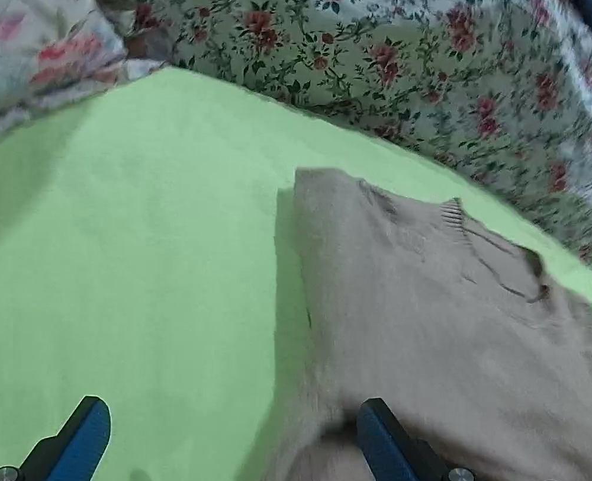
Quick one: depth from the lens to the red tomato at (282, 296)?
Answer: No red tomato in view, so I can't say.
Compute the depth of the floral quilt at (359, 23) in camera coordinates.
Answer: 0.332 metres
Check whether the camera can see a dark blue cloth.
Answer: nope
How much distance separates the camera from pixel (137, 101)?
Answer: 0.300 metres
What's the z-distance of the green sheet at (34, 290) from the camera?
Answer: 0.153 metres
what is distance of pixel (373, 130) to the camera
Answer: 0.433 metres
